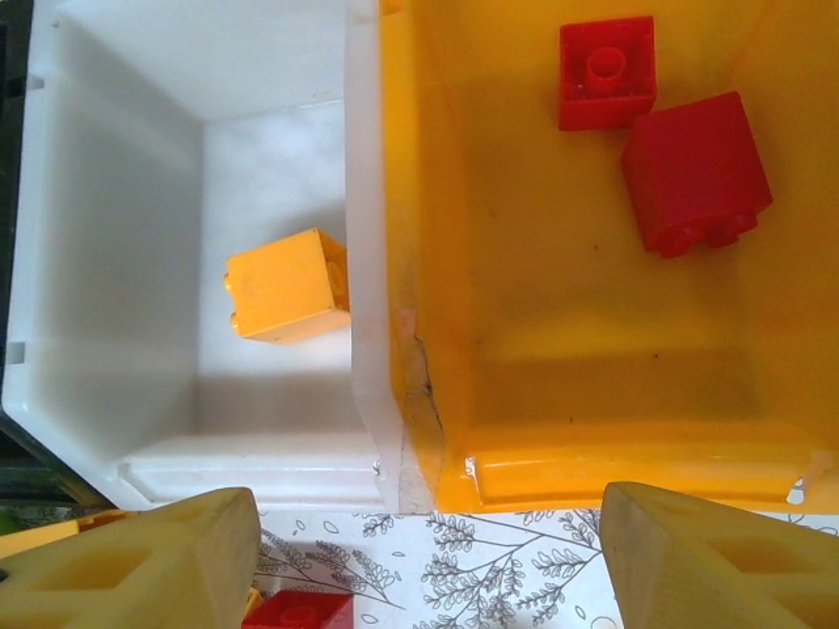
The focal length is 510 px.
Which should be considered farther from the gripper's fingertips, the yellow lego seen at (x=286, y=285) or the orange bin seen at (x=629, y=452)?
Answer: the yellow lego
For the white bin seen at (x=157, y=459) to reach the location of the orange bin seen at (x=629, y=452), what distances along the camera's left/right, up/down and forward/back are needed?
Answer: right 14.9 cm, up 1.1 cm, back 3.2 cm
